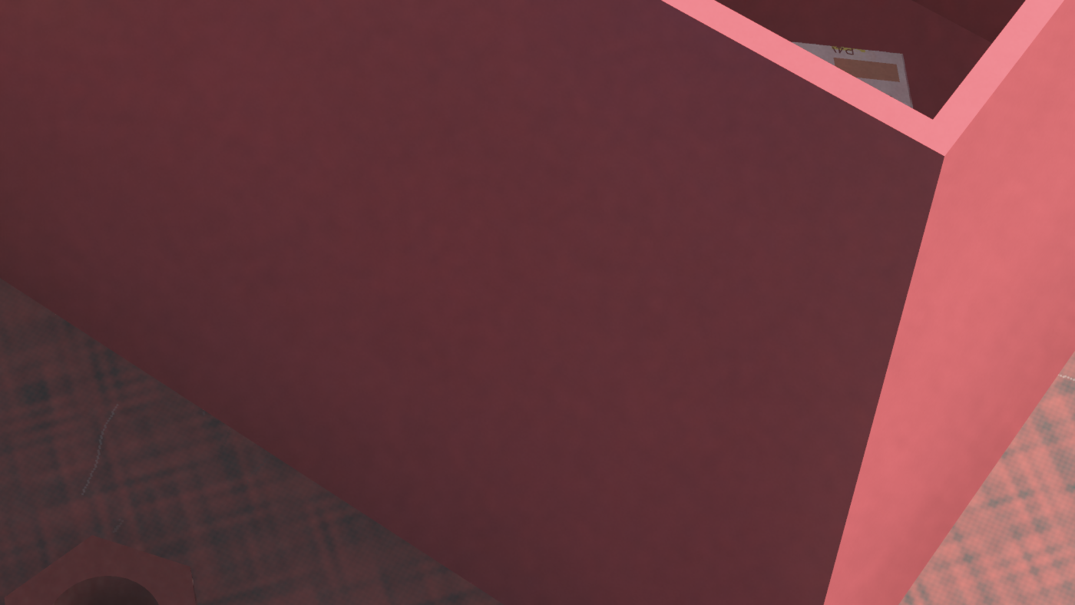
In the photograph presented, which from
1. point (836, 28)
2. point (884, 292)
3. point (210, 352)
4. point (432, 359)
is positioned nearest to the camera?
point (884, 292)

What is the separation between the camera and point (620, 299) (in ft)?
1.40

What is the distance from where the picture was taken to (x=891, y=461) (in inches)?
17.44

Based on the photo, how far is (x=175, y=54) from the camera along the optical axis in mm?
460

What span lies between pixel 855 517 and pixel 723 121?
0.321 ft

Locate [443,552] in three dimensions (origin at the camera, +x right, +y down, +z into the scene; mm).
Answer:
(-20, 54, 551)

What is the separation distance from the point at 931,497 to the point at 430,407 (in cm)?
10.2

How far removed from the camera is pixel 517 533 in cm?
52.0

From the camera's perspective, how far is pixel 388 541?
0.56 metres

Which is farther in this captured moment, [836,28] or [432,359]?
[836,28]

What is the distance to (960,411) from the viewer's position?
1.588ft

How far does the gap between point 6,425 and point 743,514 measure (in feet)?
0.64

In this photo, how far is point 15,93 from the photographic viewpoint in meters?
0.51

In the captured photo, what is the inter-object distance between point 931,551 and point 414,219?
165 millimetres

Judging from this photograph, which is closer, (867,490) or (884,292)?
(884,292)

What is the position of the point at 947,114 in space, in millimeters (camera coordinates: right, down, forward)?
(56, -26, 350)

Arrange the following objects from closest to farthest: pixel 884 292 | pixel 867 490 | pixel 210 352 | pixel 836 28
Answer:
1. pixel 884 292
2. pixel 867 490
3. pixel 210 352
4. pixel 836 28

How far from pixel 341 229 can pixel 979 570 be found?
0.17m

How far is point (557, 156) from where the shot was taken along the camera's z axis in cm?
40.6

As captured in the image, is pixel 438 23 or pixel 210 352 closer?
pixel 438 23

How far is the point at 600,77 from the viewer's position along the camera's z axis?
38.3cm

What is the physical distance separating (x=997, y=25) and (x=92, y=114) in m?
0.24

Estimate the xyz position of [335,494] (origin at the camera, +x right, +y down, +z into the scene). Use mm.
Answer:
(-45, 43, 564)
